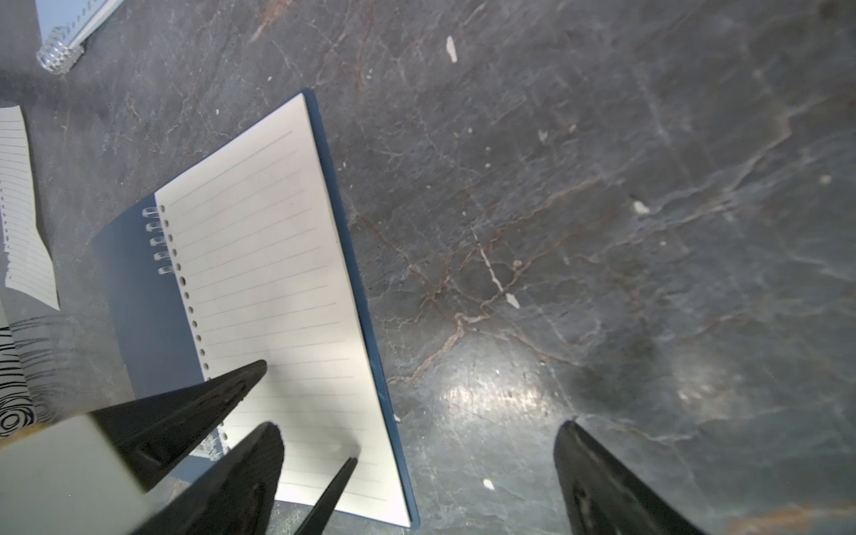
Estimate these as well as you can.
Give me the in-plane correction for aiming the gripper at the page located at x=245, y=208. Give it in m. Left: 0.102 m, up: 0.038 m.
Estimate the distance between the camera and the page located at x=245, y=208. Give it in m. 0.174 m.
